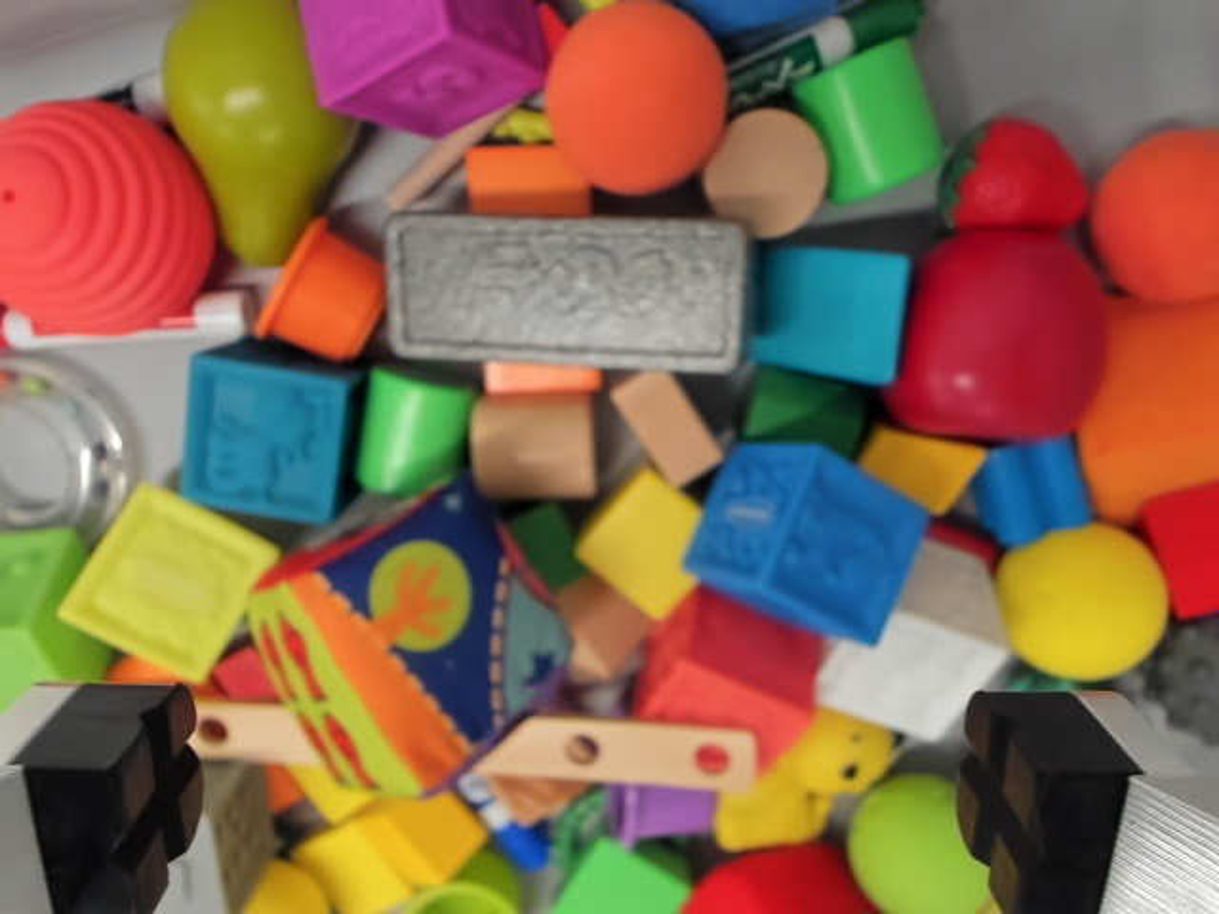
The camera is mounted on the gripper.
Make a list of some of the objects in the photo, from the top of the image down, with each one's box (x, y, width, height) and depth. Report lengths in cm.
orange ball: [547, 0, 181, 196], 29.5 cm
green plastic pear: [164, 0, 192, 265], 31.9 cm
purple toy block: [301, 0, 248, 137], 30.6 cm
green marker: [728, 0, 196, 114], 34.1 cm
toy strawberry: [939, 118, 149, 112], 33.4 cm
orange ball: [1091, 129, 128, 174], 33.0 cm
red plastic apple: [886, 230, 221, 210], 31.9 cm
blue toy block: [752, 246, 160, 139], 34.0 cm
blue toy block: [181, 339, 183, 185], 34.8 cm
blue toy block: [971, 436, 122, 112], 36.2 cm
blue toy block: [684, 444, 245, 200], 31.7 cm
colorful fabric cube: [250, 474, 320, 324], 29.5 cm
yellow ball: [996, 524, 173, 158], 35.0 cm
wooden strip with holes: [190, 701, 134, 64], 38.5 cm
wooden strip with holes: [476, 716, 280, 74], 37.4 cm
purple toy block: [608, 785, 108, 62], 38.7 cm

